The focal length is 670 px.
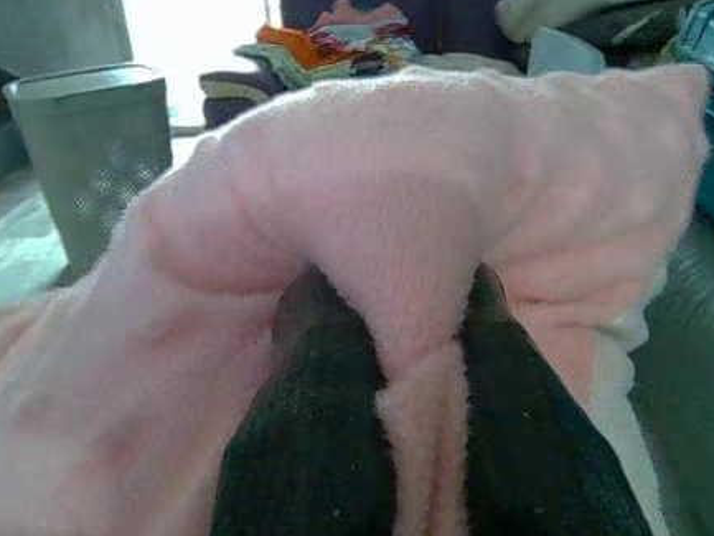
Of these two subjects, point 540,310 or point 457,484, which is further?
point 540,310

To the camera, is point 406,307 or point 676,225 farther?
point 676,225

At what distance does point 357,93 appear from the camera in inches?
3.58

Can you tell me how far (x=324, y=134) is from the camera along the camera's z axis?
86mm

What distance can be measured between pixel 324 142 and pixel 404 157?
0.011 meters

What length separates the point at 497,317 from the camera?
0.231 ft

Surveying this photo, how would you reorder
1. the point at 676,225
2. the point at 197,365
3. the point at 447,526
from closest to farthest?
the point at 447,526, the point at 197,365, the point at 676,225

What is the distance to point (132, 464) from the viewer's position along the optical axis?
89 millimetres

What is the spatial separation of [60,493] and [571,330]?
88 millimetres

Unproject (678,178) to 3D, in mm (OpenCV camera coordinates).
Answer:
(63, -17, 132)

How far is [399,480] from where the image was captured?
0.199ft

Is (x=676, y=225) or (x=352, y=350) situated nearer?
(x=352, y=350)

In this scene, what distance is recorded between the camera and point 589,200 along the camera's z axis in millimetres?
116

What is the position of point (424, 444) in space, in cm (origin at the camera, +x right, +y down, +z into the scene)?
(0.6, 1.6, 6.2)

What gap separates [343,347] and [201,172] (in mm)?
47

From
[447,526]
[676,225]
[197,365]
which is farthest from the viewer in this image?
[676,225]

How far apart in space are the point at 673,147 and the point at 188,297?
9.9 centimetres

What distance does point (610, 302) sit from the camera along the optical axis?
0.125m

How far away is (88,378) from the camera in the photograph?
9.7 centimetres

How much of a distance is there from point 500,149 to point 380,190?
27 millimetres

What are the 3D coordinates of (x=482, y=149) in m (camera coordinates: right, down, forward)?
(0.017, -0.016, 0.090)

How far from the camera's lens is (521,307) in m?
0.118

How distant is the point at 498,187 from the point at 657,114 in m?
0.063
